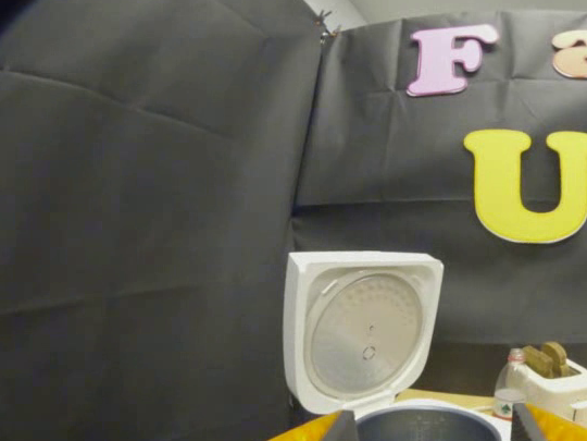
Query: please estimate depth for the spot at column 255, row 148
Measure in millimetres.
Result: roughly 1015 millimetres
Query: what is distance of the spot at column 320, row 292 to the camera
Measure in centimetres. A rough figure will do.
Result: roughly 43 centimetres
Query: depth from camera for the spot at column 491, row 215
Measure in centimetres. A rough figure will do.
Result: roughly 77 centimetres
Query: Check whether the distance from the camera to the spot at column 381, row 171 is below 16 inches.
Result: nope
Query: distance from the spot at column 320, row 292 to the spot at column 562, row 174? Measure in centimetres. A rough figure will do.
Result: roughly 72 centimetres
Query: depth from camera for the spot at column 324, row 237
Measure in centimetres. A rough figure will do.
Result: roughly 105 centimetres
